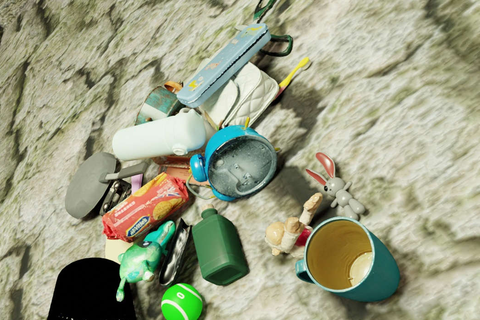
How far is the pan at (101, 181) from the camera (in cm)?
93.8
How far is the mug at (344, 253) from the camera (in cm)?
50.1
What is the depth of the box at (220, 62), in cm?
75.5
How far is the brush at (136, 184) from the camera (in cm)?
87.3
